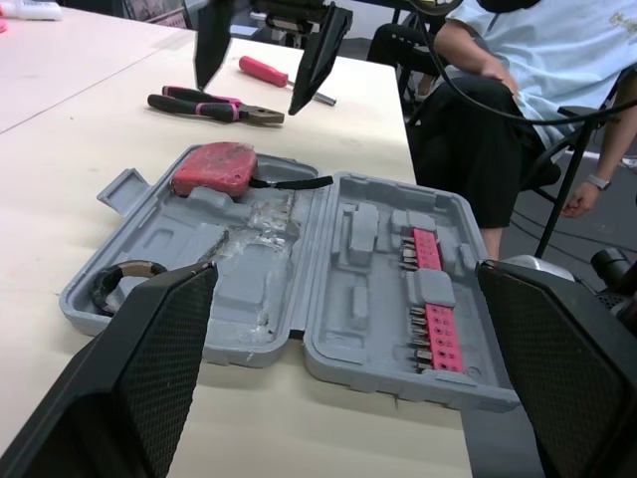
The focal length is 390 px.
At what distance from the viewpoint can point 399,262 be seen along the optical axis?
0.904ft

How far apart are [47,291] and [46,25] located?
66.1 cm

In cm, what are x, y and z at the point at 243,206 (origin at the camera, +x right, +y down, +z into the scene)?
(-5.6, -2.5, 29.9)

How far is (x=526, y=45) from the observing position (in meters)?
0.973

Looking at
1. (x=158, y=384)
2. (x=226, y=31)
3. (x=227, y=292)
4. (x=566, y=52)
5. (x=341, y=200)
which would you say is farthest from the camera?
(x=566, y=52)

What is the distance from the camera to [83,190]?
312 mm

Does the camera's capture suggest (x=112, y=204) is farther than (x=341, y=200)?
No

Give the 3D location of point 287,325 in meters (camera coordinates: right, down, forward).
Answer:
(-0.016, 0.046, 0.208)

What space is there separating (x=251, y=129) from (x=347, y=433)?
0.350m

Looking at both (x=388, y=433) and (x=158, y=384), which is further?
(x=388, y=433)

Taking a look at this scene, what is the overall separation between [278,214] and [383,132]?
247mm

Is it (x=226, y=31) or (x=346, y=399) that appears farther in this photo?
(x=226, y=31)

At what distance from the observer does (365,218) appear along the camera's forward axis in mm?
297

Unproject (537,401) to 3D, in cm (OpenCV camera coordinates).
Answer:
(4.3, 3.2, 7.5)

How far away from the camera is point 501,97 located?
881 millimetres

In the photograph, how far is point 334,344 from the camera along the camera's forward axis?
21.3 cm

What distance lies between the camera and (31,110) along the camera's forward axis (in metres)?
0.406

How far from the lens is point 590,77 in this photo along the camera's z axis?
96.4 centimetres

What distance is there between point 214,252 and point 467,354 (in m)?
0.167

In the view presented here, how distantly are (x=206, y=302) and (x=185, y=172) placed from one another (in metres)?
0.236

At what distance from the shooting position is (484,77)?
91.8cm

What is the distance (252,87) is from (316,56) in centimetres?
33.6

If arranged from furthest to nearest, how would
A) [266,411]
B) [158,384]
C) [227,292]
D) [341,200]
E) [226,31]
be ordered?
1. [341,200]
2. [226,31]
3. [227,292]
4. [266,411]
5. [158,384]
